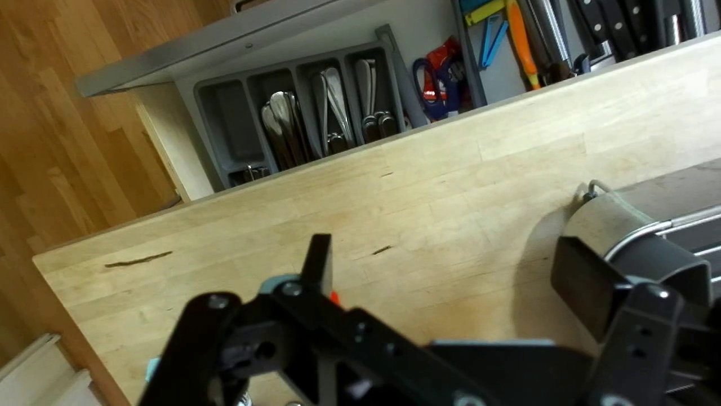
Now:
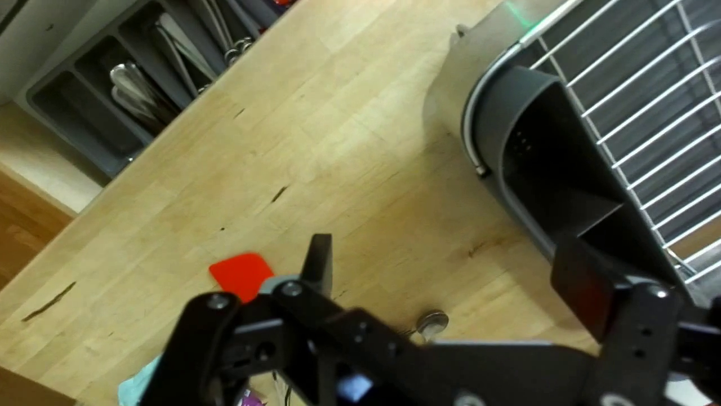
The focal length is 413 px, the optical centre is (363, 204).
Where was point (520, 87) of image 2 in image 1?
[667, 256]
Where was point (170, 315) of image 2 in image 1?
hidden
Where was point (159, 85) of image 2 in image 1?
[303, 119]
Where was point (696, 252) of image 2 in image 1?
out of view
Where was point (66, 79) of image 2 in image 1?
[228, 85]
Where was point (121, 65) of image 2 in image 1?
[281, 92]
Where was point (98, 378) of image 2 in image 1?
[131, 346]
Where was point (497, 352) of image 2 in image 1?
on the gripper
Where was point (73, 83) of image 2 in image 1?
[232, 90]
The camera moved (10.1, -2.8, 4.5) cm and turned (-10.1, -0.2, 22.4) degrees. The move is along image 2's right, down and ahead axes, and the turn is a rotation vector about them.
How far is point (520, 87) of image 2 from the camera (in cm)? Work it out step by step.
Same point in image 1: (667, 256)
Lens distortion: small
With the camera's turn undone = (667, 256) rotated by (10.1, 0.2, -22.4) degrees = (658, 62)
Disparity in x = 658 - 520 = 138 px
Pixels from centre = 658 - 363 = 295 px
Depth = (focal length · move right - pixels from centre · move ahead) / disparity = (413 · 10.1 - 295 · 4.5) / 138 = (4171.3 - 1327.5) / 138 = 2843.8 / 138 = 20.6 cm
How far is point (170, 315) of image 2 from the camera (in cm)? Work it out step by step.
Same point in image 1: hidden, so can't triangulate
Estimated depth ≈ 44.4 cm
